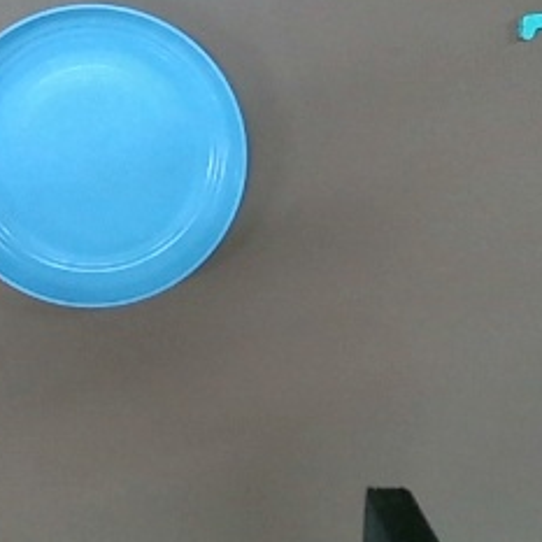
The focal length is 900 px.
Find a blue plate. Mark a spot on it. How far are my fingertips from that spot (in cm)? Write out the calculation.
Where the fingertips would meet: pixel (101, 506), depth ~ 16.4 cm
Blue plate: pixel (91, 157), depth ~ 59.4 cm
Forward = object depth - fingertip depth = 59.4 - 16.4 = 43.0 cm
Right of the fingertips ~ -3.3 cm
Down from the fingertips ~ -6.8 cm
Total distance = sqrt(forward**2 + right**2 + down**2) = sqrt(43.0**2 + (-3.3)**2 + (-6.8)**2) = 43.7 cm
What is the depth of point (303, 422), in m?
0.650
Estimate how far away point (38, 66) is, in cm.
58.0
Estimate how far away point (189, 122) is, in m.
0.593
